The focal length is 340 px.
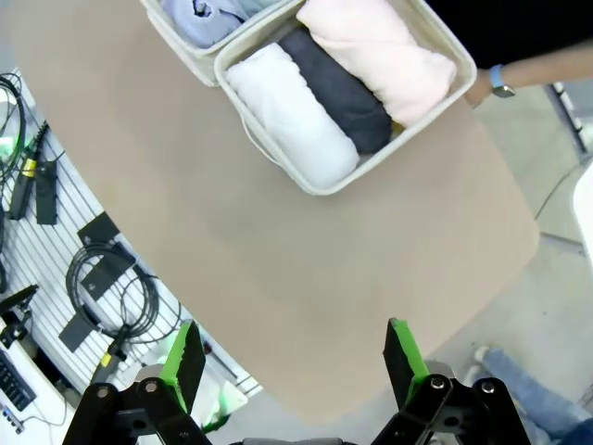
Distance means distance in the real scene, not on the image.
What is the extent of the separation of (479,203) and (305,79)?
1.189 ft

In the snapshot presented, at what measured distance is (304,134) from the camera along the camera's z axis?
1.371ft

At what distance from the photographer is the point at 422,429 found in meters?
0.071

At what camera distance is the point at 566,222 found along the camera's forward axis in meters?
1.508

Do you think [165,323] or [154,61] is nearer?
[154,61]

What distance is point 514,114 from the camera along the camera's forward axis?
1401 millimetres

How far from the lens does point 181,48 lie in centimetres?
45.4

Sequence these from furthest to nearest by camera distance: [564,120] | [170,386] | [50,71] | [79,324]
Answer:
[564,120] > [79,324] > [50,71] > [170,386]

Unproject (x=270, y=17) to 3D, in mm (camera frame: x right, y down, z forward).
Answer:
(-33, -260, 353)

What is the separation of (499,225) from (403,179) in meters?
0.213

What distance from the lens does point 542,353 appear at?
5.354ft

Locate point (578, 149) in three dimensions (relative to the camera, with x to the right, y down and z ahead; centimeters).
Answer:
(165.0, -47.2, 142.5)

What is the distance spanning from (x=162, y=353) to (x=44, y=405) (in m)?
0.450

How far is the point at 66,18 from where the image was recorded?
1.459ft

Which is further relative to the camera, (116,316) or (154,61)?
(116,316)

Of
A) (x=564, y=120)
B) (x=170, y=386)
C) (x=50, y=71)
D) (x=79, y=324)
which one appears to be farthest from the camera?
(x=564, y=120)

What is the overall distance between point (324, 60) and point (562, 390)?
2759 millimetres

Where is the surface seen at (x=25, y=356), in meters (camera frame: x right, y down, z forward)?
(-0.717, 0.333, 0.632)

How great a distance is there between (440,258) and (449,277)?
0.140ft

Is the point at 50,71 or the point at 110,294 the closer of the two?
the point at 50,71

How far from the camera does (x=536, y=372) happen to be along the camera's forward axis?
5.427 ft

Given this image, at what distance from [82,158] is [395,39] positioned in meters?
0.523

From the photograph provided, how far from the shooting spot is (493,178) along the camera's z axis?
522 millimetres
